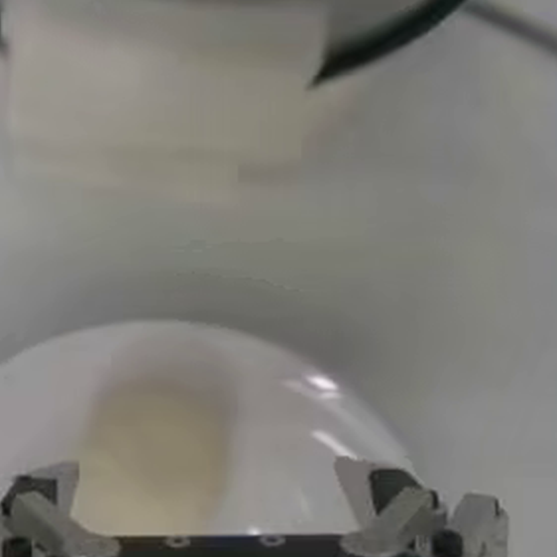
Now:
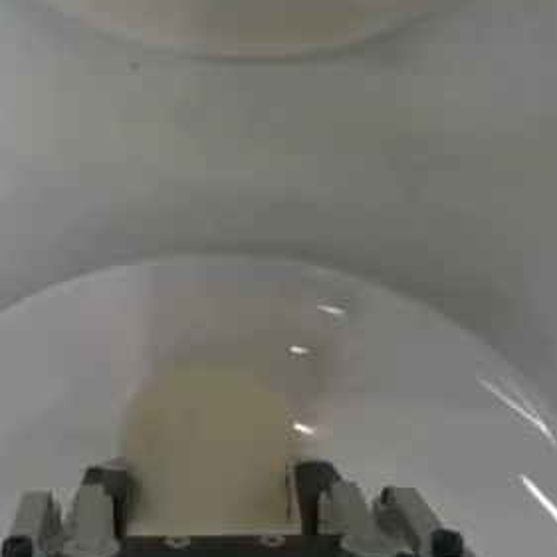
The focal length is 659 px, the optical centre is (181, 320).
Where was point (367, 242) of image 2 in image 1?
[251, 309]
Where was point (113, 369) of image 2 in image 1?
[76, 403]
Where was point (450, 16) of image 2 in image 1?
[305, 152]
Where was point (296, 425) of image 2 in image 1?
[204, 437]
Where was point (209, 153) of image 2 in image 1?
[140, 249]
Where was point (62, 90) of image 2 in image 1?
[35, 206]
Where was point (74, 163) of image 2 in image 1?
[45, 258]
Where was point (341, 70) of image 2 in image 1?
[231, 190]
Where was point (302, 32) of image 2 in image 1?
[203, 164]
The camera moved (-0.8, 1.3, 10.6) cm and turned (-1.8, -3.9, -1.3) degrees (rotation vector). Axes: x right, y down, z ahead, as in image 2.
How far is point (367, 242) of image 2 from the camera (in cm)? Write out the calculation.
Same point in image 1: (251, 309)
Lens distortion: small
Corrected for the turn = (251, 309) rotated by (1.8, 3.9, 1.3) degrees = (297, 290)
Disparity in x = 297 - 367 = -70 px
Pixels from centre = 297 - 181 = 116 px
Depth = (focal length · move right - pixels from centre · move ahead) / disparity = (659 · (-0.8) - 116 · 10.6) / (-70) = (-527.2 - 1229.6) / (-70) = -1756.8 / (-70) = 25.1 cm
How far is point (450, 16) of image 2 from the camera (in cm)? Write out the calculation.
Same point in image 1: (305, 152)
Lens distortion: small
Corrected for the turn = (305, 152) rotated by (1.8, 3.9, 1.3) degrees = (358, 130)
Disparity in y = 130 - 16 = 114 px
Pixels from centre = 130 - 320 = -190 px
Depth = (focal length · move down - pixels from centre · move ahead) / disparity = (659 · 1.3 - (-190) · 10.6) / 114 = (856.7 - (-2014)) / 114 = 2870.7 / 114 = 25.2 cm
